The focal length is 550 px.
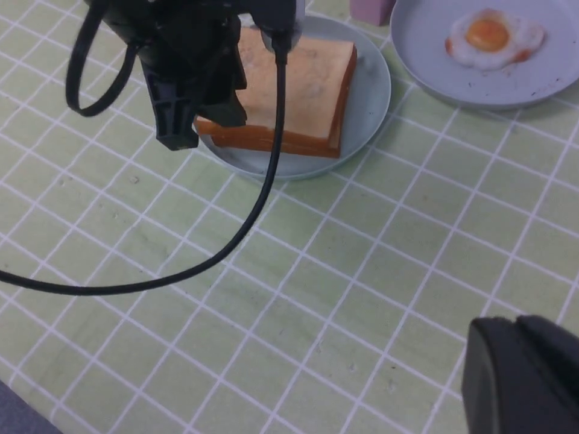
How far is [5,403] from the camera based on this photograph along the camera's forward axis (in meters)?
1.178

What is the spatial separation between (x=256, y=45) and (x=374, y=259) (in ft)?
0.741

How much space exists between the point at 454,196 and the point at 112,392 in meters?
0.315

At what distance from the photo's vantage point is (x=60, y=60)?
59.1cm

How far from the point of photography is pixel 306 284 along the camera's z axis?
1.435ft

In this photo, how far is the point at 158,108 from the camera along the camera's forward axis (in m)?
0.351

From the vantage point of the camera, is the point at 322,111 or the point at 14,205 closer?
the point at 322,111

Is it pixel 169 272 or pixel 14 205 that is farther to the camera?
pixel 14 205

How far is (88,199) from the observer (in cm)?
50.4

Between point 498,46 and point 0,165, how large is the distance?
48.8 cm

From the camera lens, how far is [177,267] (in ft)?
1.508

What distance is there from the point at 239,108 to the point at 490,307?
0.241 metres

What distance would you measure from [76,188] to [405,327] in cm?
32.2

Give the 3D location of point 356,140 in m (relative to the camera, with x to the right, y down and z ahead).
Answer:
(0.060, -0.069, 0.491)

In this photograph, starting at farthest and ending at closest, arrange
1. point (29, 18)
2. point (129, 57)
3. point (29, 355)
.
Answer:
1. point (29, 18)
2. point (29, 355)
3. point (129, 57)

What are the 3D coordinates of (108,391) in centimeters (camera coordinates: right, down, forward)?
(-13.8, 13.4, 41.8)

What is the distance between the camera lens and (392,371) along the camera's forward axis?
1.305 ft

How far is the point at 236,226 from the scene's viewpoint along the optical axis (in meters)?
0.471

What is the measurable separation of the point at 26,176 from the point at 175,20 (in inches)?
10.92

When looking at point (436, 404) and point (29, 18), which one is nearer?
point (436, 404)

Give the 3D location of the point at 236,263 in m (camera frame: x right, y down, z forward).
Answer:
(-0.044, 0.039, 0.455)

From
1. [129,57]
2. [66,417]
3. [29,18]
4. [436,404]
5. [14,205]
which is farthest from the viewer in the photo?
[29,18]

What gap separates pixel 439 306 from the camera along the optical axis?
1.364ft
